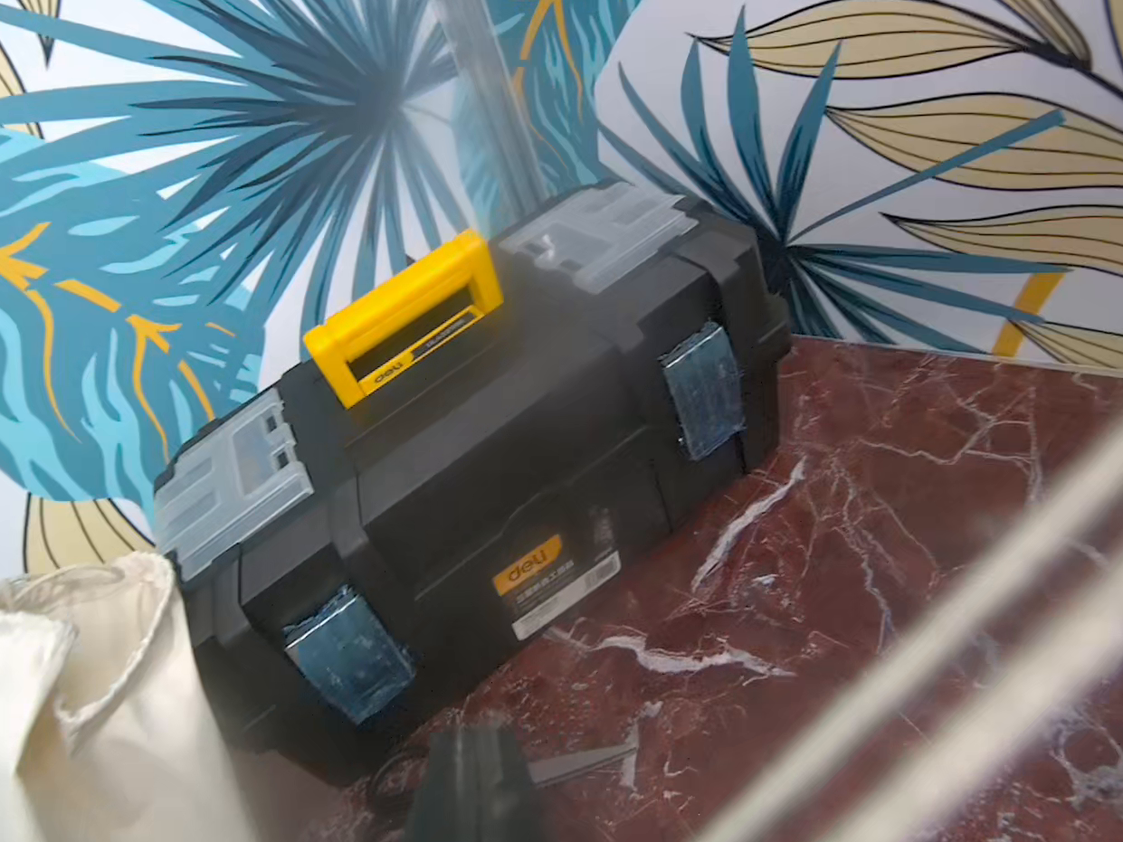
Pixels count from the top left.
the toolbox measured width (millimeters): 239
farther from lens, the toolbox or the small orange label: small orange label
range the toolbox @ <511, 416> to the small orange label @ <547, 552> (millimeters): 99
